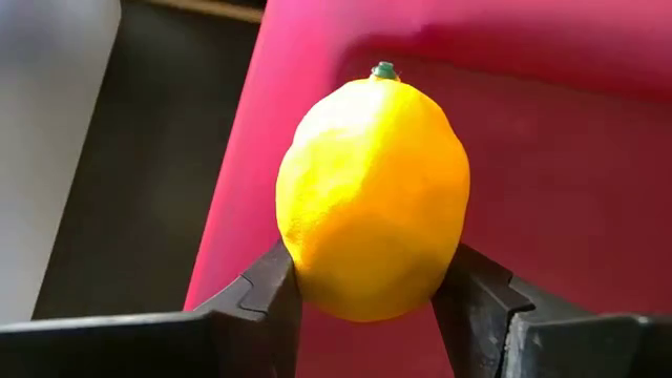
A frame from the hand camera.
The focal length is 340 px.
Along the viewing direction, how far away is the point at (354, 319)?
0.08 m
What distance separates the point at (374, 271) from the camera?
0.08 m
does the point at (91, 267) sit closer to the lens than the point at (616, 77) does
no
